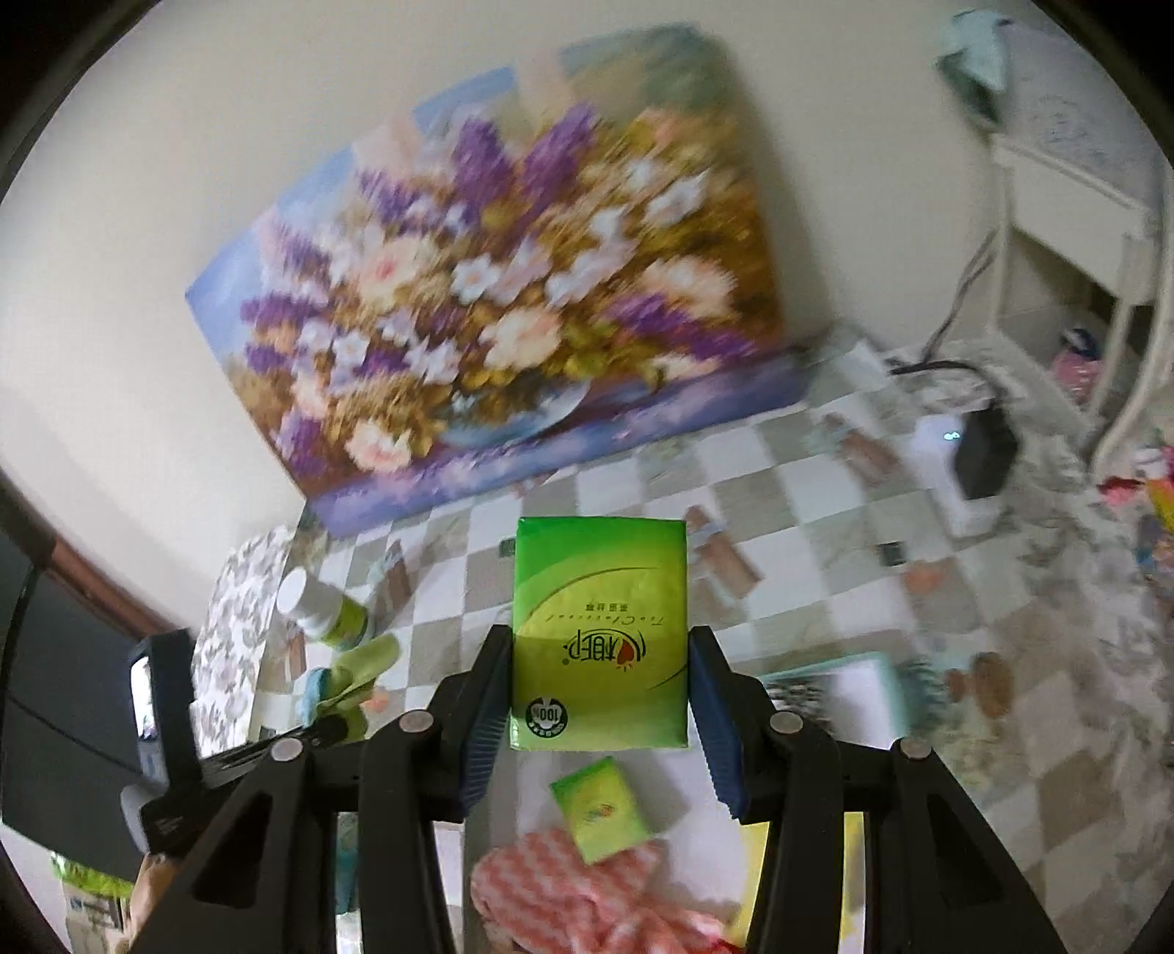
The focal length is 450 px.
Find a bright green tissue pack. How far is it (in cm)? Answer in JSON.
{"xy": [600, 632], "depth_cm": 11.1}
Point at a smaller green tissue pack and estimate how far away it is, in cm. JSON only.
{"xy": [602, 812], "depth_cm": 24.1}
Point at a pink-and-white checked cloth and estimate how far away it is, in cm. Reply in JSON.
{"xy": [580, 892], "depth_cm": 20.8}
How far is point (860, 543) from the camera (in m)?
0.316
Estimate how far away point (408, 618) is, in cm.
42.8
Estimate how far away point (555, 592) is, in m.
0.113
